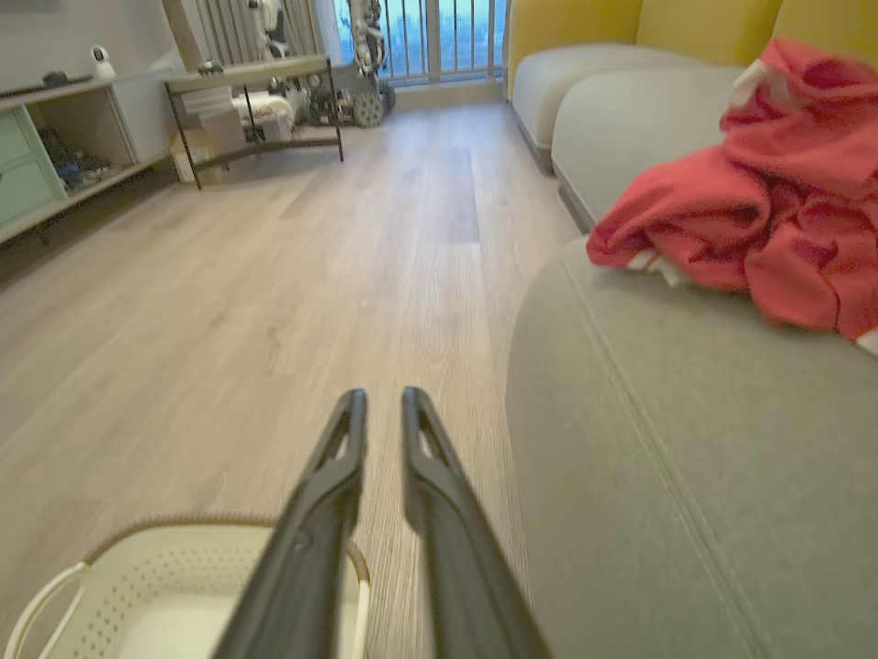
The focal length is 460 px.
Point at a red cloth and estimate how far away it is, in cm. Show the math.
Position in the image: (773, 213)
Edges: (767, 317), (852, 59)
Size in pixels = √((852 − 767)² + (317 − 59)²) = 272 px
Real size ≈ 16.1 cm
Depth = focal length × real size ÷ size in pixels = 460 × 16.1 ÷ 272 = 27.2 cm
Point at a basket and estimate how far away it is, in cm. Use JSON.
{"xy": [164, 577], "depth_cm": 50.7}
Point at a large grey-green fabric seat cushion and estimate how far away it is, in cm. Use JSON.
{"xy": [741, 456], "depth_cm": 23.8}
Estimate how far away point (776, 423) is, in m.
0.246
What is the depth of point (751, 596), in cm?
19.4
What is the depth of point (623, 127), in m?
0.955
